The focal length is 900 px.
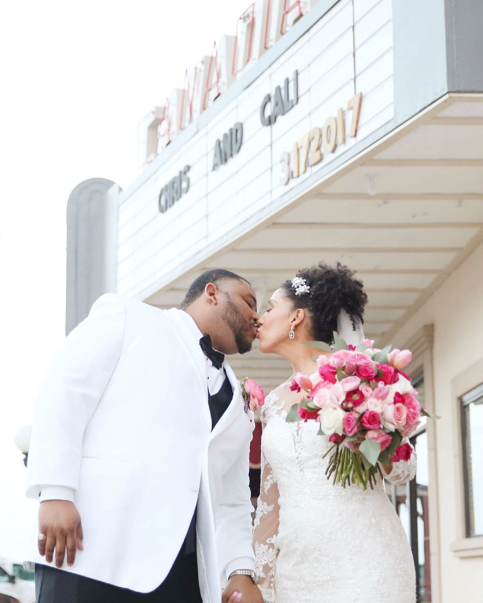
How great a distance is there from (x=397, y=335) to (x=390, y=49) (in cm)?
560

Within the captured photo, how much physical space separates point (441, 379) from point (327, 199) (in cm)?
304

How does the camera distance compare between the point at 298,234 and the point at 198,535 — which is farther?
the point at 298,234

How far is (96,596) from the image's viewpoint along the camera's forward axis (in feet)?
9.76

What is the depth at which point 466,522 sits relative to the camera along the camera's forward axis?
29.2 ft

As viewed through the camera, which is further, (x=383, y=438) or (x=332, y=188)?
(x=332, y=188)

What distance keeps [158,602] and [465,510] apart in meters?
6.43

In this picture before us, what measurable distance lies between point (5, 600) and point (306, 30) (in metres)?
10.4

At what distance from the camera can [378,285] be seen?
32.7 ft

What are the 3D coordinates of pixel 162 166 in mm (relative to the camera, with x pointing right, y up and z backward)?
(-965, 1640, -10977)

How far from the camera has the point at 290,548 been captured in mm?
4141

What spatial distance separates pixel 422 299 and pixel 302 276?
19.8ft

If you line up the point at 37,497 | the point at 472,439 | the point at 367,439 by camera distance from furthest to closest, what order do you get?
the point at 472,439 → the point at 367,439 → the point at 37,497

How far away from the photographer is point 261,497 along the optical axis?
443 centimetres

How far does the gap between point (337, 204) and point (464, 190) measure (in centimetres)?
108

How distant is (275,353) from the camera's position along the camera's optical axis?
4.54 metres

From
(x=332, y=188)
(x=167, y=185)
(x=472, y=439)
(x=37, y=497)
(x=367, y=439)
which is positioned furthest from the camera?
(x=167, y=185)

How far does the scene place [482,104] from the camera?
5.96m

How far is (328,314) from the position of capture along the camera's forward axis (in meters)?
4.55

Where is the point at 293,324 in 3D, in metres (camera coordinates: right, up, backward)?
(0.26, -0.12, -4.55)

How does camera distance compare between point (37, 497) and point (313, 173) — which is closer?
point (37, 497)

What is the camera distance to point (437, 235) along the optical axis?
8586 mm

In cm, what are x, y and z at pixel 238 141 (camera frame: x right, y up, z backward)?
(-3, 161, -907)
